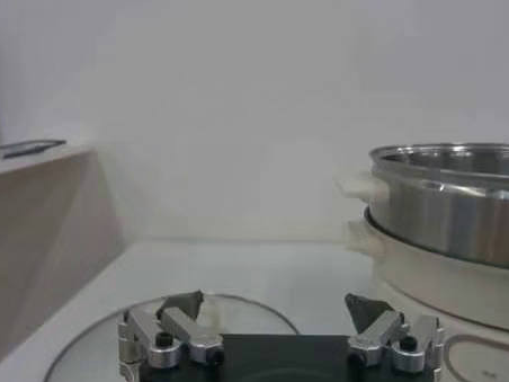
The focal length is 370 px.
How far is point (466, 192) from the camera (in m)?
0.30
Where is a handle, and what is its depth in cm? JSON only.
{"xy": [358, 185], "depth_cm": 38.7}
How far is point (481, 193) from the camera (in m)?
0.29
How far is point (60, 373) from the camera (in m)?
0.42
